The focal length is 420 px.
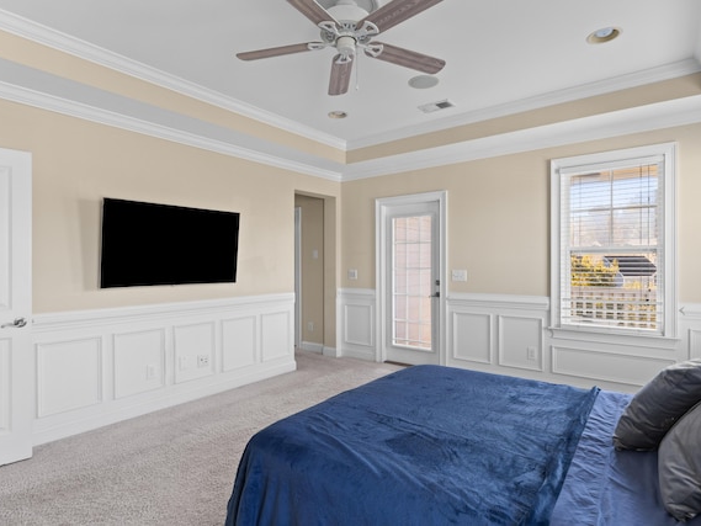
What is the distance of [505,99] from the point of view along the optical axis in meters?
3.91

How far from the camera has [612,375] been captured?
3972mm

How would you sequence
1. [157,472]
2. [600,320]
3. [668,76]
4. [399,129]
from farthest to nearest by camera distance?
1. [399,129]
2. [600,320]
3. [668,76]
4. [157,472]

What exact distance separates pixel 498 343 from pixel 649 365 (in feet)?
4.30

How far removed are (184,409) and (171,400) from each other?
0.18 meters

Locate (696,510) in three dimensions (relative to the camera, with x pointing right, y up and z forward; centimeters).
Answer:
(94, -68, 117)

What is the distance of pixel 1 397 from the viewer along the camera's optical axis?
2.71 m

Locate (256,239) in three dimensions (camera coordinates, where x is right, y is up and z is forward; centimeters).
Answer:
(-107, 27, 471)

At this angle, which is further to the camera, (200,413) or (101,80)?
(200,413)

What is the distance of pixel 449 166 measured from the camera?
4.93 m

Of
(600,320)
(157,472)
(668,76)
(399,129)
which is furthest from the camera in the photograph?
(399,129)

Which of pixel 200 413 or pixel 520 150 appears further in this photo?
pixel 520 150

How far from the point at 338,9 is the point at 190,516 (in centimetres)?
286

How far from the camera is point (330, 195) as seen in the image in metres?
5.74

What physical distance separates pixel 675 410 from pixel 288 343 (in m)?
4.08

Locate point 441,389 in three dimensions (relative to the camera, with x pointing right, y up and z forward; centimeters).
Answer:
(49, -69, 228)

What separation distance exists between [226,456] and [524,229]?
11.6 feet

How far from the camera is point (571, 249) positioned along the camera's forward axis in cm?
417

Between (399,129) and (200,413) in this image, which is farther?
(399,129)

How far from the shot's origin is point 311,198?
618cm

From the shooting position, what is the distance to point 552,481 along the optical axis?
4.44 feet

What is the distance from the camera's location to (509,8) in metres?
2.53

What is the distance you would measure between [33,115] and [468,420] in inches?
140
